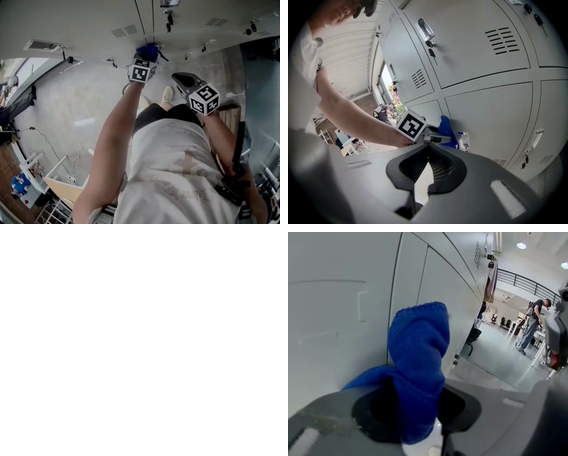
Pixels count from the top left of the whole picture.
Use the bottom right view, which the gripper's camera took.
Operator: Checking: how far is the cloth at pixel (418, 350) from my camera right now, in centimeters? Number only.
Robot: 7.1
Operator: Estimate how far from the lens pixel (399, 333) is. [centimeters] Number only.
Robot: 7.9
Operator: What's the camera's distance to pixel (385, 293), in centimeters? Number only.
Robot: 5.4
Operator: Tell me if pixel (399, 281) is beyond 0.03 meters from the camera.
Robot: Yes
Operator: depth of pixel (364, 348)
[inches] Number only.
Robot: 2.5
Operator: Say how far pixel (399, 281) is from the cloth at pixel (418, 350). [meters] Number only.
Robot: 0.059
